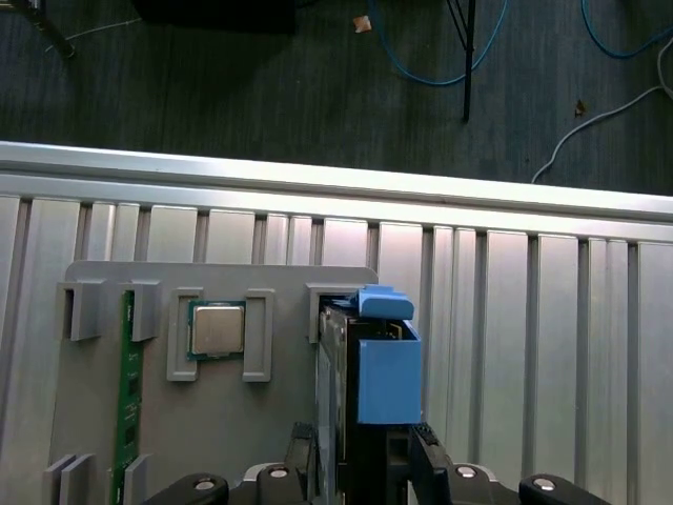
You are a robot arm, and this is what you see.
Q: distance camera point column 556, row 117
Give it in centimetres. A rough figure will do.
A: 121 centimetres
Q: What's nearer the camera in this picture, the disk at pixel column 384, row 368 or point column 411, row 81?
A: the disk at pixel column 384, row 368
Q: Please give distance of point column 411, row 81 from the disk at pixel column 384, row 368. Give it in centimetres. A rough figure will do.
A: 119 centimetres
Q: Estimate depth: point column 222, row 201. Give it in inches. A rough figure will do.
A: 11 inches
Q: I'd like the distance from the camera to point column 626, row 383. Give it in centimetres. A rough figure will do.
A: 30 centimetres
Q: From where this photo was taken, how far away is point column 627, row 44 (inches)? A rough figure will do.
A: 49 inches
